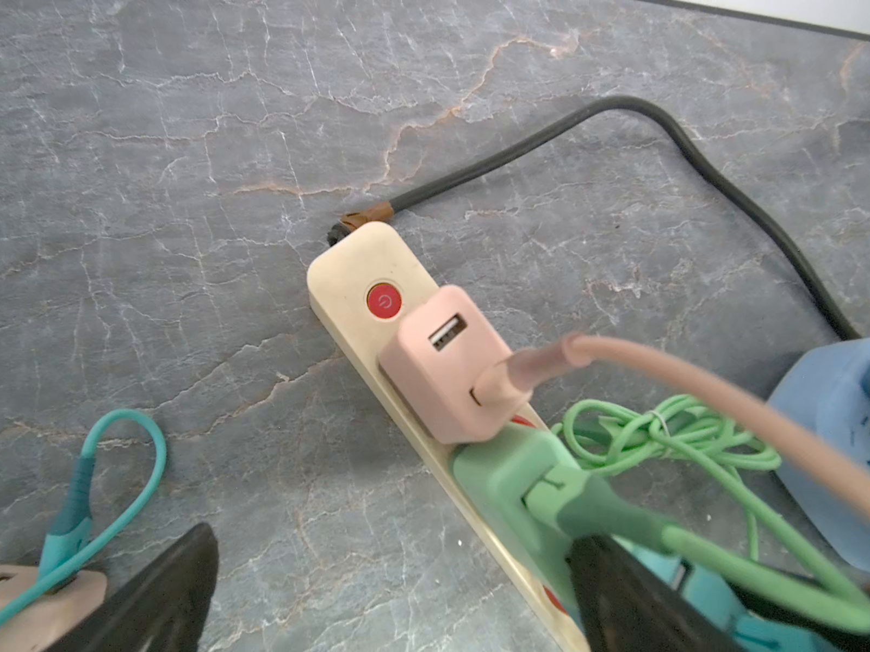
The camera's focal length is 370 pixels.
If the image centre were the origin and the x-axis pointed right, would the teal plug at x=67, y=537's x value be positive or negative?
Answer: negative
Assuming x increases rightward, does the teal plug have a larger x-coordinate than the image's centre pixel?
Answer: no
Cropping slivers off the image's upper edge, which object is lost sooner, the pink USB charger block at x=447, y=345 or the teal plug?
Answer: the pink USB charger block
If you rotated this photo by 180 degrees, would the teal plug be the higher of the two, compared with the pink USB charger block at x=447, y=345?
Answer: yes
